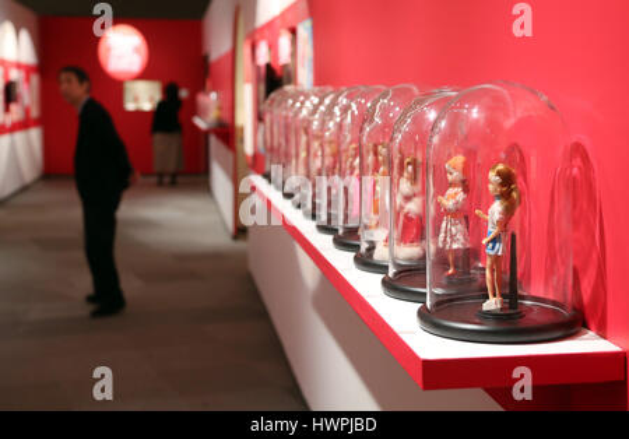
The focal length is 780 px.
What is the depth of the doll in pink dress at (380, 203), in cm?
212.7
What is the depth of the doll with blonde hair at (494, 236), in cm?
145.5
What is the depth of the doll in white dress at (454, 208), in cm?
163.9
